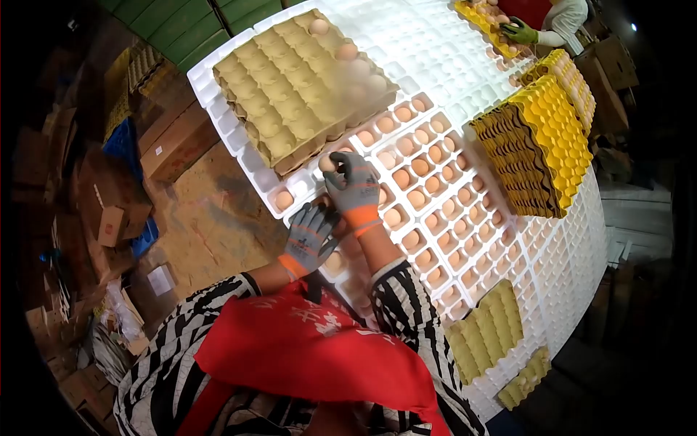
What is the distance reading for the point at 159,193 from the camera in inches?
46.95

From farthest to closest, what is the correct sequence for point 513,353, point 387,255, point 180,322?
point 513,353 > point 387,255 > point 180,322

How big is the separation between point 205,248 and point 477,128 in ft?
5.097

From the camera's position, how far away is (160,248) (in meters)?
1.209

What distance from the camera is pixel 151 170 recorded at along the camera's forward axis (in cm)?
91.3

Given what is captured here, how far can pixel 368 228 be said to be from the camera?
37.1 centimetres

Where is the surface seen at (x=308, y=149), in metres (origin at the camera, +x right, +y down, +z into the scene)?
(-0.079, -0.117, 0.408)

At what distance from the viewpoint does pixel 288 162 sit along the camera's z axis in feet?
1.339

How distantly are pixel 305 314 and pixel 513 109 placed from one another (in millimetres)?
525

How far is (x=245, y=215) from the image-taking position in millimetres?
1268

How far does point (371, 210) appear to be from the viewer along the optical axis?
38.0 centimetres

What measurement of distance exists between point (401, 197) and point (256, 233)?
1.071m

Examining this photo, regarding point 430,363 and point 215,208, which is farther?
point 215,208

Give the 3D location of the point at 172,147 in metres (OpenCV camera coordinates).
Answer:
(-1.016, -0.363, 0.936)

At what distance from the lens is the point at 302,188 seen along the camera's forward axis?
20.76 inches

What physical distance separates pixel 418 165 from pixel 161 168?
4.544 feet

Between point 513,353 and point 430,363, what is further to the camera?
point 513,353

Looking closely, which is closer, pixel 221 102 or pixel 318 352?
pixel 318 352

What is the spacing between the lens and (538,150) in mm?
319

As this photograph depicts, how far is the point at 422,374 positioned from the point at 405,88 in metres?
0.630

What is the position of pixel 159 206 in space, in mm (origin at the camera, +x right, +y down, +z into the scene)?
(-1380, -34, 1173)

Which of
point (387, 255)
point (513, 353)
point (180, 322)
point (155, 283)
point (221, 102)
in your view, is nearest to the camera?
point (180, 322)

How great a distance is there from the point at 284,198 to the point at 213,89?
1.243 ft
